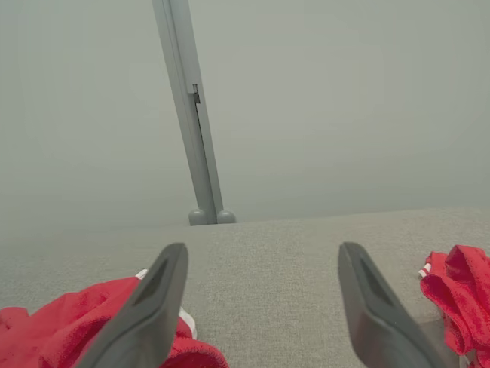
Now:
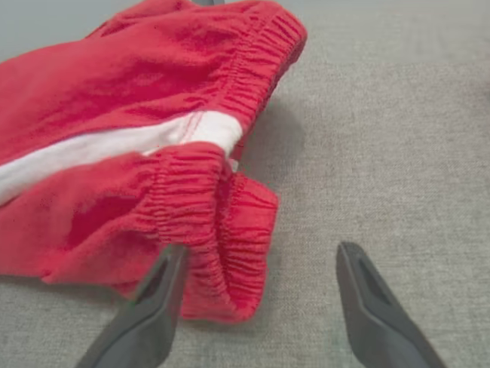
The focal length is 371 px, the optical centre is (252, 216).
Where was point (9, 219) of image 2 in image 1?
out of view
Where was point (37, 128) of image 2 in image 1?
out of view
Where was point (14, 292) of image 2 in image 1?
out of view
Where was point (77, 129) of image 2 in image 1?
out of view
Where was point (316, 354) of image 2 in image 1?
out of view
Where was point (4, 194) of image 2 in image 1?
out of view
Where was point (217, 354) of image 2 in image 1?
out of view
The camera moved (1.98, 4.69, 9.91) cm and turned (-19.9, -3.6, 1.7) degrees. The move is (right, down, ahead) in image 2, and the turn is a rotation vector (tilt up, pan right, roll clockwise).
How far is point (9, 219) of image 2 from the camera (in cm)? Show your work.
In image 1: out of view, so can't triangulate
Estimated depth: about 14.4 cm
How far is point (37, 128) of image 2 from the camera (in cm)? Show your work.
In image 1: out of view, so can't triangulate
Estimated depth: about 14.5 cm
